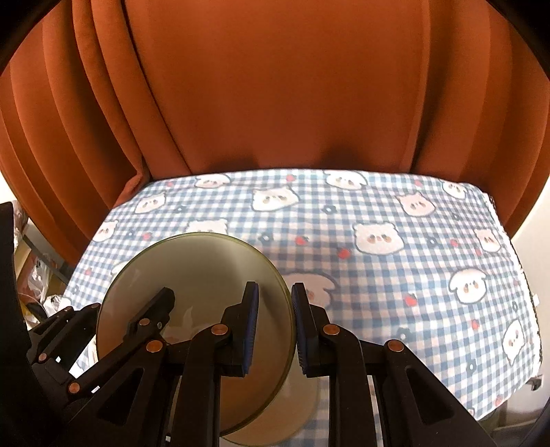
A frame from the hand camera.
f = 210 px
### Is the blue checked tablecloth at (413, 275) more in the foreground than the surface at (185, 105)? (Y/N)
Y

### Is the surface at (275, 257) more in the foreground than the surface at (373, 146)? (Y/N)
Y

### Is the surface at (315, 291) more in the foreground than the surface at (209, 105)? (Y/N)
Y

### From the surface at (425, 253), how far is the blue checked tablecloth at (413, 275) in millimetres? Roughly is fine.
around 67mm

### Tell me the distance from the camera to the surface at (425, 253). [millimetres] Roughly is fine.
around 327mm

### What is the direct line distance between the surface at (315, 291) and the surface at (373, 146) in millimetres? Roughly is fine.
around 368mm

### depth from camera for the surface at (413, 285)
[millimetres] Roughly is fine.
around 290mm

